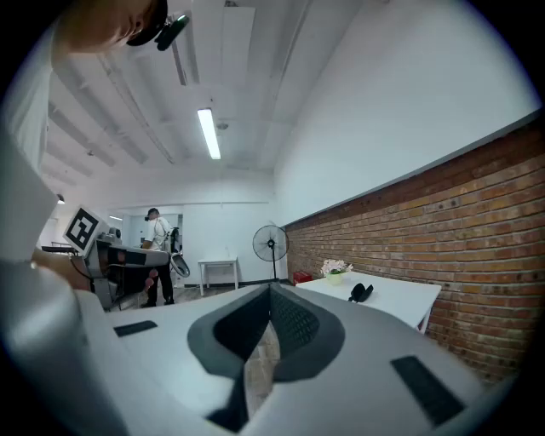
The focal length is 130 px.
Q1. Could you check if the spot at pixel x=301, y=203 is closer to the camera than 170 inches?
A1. Yes.

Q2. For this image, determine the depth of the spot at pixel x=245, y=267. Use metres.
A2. Somewhere near 3.063 metres.

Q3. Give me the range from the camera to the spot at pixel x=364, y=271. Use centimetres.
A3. The camera is 98.9 centimetres from the spot at pixel x=364, y=271.

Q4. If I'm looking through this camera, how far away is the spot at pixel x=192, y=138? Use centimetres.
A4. The camera is 235.7 centimetres from the spot at pixel x=192, y=138.

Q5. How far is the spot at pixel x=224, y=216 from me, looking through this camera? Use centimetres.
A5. The depth is 320.1 centimetres.

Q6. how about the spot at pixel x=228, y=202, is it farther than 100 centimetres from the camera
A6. Yes.

